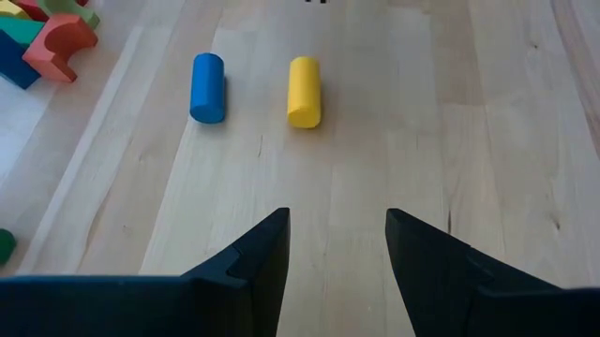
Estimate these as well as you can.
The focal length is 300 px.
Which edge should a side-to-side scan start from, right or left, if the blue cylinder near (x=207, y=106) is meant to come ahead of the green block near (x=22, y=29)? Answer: right
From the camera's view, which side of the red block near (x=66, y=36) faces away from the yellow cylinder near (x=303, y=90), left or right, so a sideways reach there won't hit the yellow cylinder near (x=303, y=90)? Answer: left
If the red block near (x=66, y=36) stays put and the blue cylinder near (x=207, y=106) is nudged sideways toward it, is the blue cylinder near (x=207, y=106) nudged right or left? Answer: left
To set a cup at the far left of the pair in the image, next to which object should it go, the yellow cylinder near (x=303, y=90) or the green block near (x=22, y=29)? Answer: the green block
